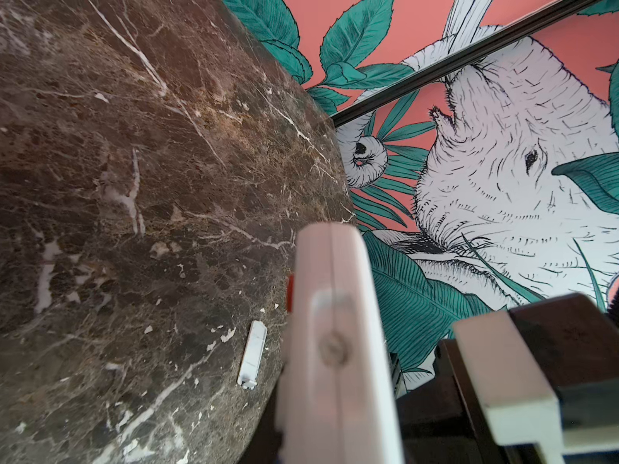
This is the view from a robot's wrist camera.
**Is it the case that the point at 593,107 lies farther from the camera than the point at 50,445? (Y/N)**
Y

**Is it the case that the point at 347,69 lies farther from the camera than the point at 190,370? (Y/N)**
Y

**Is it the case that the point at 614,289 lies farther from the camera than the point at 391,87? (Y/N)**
N

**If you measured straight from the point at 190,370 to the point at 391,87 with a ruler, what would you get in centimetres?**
84.7

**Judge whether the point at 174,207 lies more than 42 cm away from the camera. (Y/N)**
N

